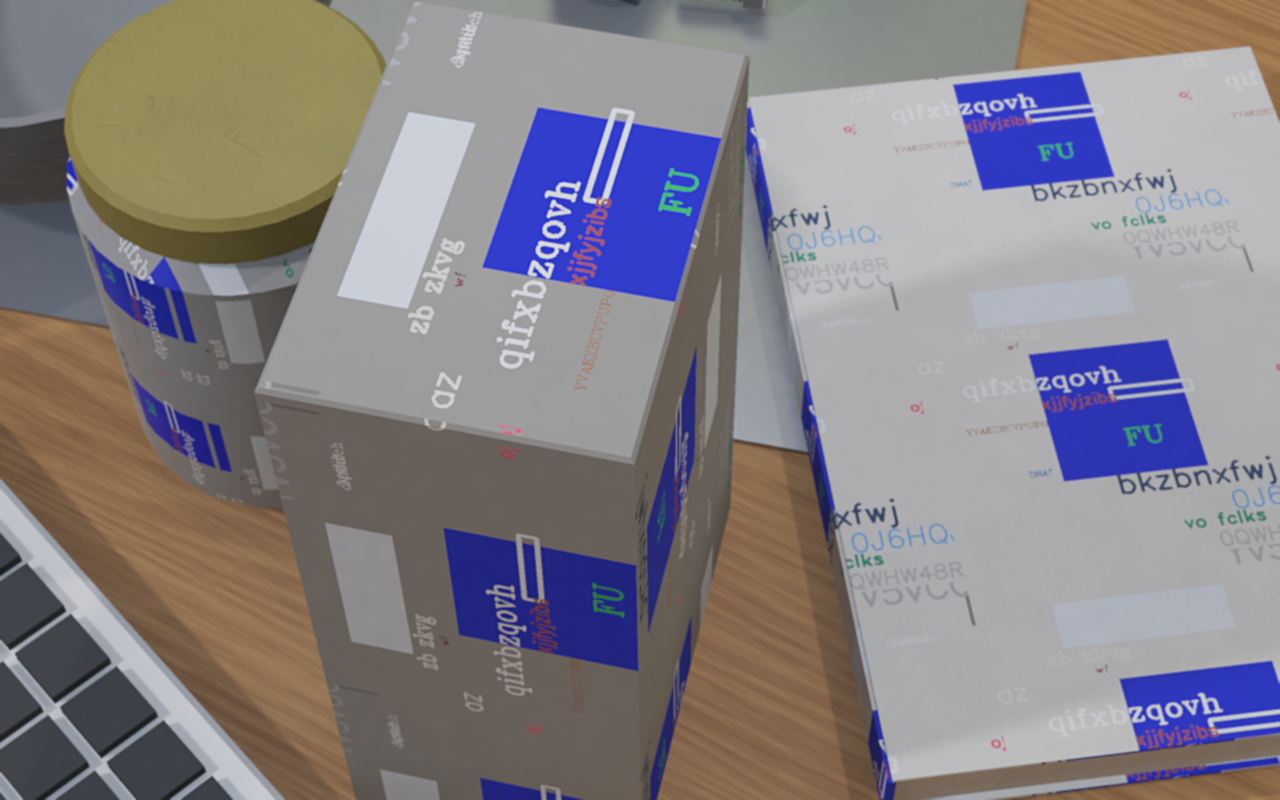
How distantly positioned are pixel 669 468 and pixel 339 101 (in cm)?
12.7

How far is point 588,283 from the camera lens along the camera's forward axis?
16.59 inches

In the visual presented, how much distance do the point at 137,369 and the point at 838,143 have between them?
0.20 m

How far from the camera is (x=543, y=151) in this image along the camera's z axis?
440 mm

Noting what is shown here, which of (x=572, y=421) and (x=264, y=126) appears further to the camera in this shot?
(x=264, y=126)

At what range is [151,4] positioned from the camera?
68.6cm

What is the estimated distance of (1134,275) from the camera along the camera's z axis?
60.7cm

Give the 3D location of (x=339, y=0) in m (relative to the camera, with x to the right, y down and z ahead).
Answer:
(-0.090, -0.119, 0.692)

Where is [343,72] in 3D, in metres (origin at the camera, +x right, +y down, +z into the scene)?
(-0.067, -0.074, 0.522)

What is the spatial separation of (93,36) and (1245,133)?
1.083 ft

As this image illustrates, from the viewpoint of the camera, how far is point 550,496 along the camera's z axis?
0.41m

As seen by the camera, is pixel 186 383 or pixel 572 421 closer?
pixel 572 421

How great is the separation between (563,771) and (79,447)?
0.574 ft

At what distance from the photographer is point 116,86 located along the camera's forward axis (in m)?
0.52

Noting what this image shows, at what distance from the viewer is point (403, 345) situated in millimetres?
414

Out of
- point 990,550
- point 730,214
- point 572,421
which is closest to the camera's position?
point 572,421

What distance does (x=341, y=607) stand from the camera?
46.7cm
